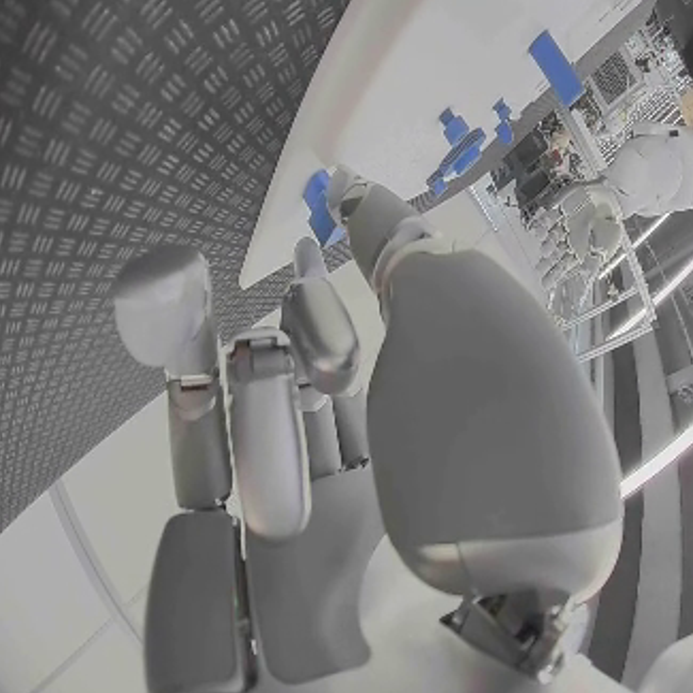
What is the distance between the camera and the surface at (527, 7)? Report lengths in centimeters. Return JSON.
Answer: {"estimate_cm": 7.1}
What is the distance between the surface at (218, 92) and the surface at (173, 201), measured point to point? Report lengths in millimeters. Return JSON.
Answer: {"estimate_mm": 40}
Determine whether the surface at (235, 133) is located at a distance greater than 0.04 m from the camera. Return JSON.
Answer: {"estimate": true}
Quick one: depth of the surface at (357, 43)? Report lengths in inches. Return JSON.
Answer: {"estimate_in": 2.8}
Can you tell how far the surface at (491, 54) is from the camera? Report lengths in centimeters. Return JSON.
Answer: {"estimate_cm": 9.8}
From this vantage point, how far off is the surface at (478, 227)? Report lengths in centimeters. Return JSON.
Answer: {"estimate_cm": 126.7}
